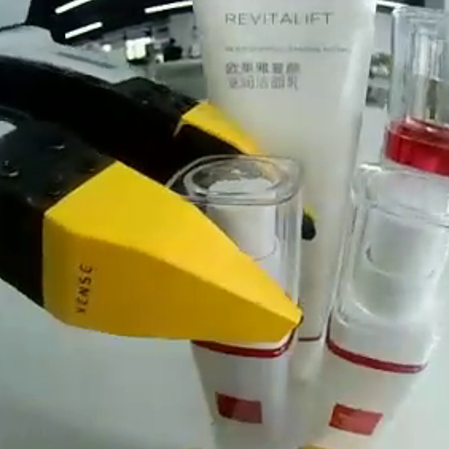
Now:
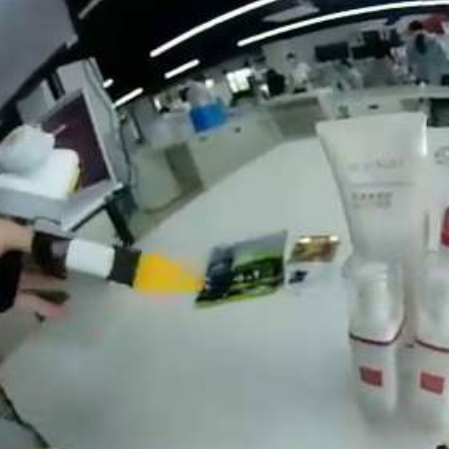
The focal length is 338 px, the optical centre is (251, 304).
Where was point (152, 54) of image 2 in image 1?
[57, 11]
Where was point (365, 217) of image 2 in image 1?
[246, 102]
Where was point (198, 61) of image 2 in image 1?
[101, 24]
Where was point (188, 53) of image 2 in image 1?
[94, 15]
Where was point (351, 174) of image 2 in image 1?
[230, 30]
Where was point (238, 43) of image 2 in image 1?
[145, 10]
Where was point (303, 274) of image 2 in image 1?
hidden
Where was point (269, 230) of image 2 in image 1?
hidden
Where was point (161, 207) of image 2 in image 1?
hidden
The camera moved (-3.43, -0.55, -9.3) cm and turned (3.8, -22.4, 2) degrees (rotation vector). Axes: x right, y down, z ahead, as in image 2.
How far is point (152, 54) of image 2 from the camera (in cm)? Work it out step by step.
In image 1: (57, 11)
Lens distortion: too large to triangulate
Depth by eye ≈ 407.6 cm
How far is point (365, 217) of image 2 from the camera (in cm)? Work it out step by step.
In image 1: (246, 102)
Lens distortion: too large to triangulate
Depth by eye ≈ 18.2 cm
